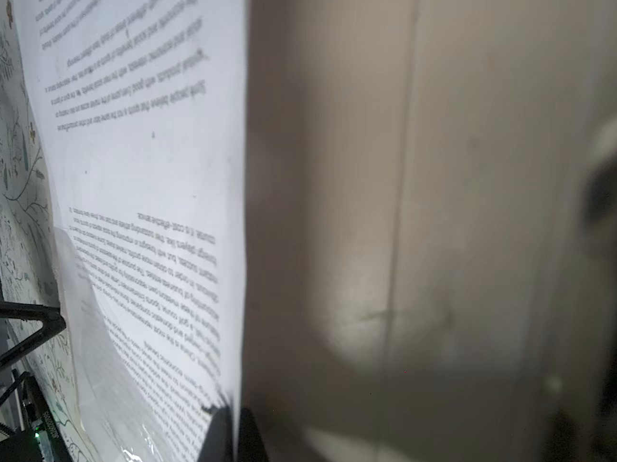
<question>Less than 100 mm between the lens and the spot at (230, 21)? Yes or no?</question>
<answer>yes</answer>
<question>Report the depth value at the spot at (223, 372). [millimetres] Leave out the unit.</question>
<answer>95</answer>
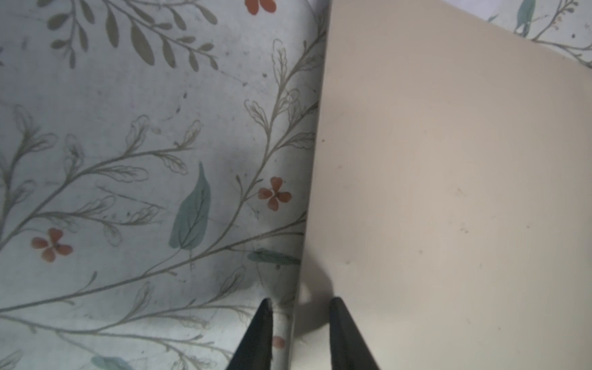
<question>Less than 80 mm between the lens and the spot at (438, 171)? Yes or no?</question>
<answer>no</answer>
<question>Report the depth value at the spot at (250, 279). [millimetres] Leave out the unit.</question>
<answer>108</answer>
